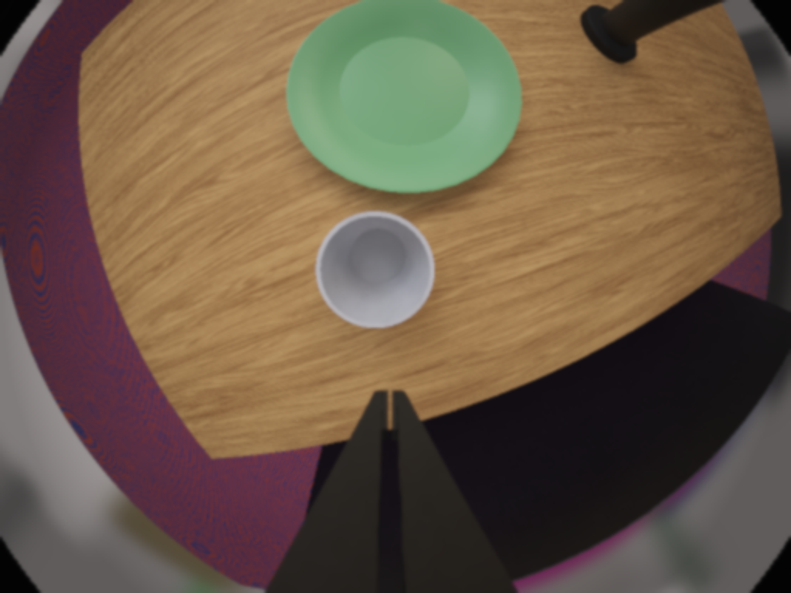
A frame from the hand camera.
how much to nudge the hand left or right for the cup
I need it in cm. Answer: Left by 1.4 cm.
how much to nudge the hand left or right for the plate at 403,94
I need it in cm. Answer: Right by 1.3 cm.
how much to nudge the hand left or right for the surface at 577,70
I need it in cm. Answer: Right by 21.6 cm.
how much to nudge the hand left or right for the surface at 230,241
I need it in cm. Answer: Left by 16.6 cm.
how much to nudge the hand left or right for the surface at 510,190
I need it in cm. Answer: Right by 11.9 cm.
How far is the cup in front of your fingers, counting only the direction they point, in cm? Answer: About 18.1 cm.
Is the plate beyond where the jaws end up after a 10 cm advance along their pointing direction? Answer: Yes.
